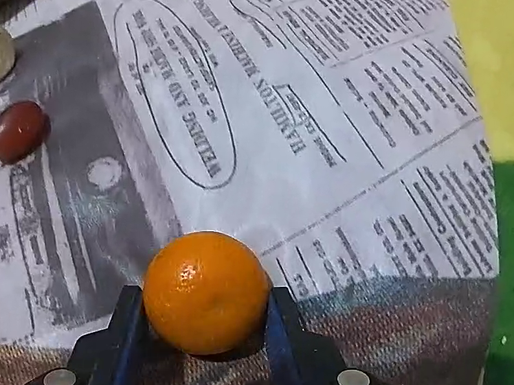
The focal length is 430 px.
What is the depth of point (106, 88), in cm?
17.2
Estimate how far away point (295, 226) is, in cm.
12.9
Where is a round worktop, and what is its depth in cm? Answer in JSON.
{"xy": [351, 32], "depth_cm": 15.8}
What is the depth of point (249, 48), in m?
0.164
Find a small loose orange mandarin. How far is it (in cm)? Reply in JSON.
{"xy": [206, 292], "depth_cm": 10.4}
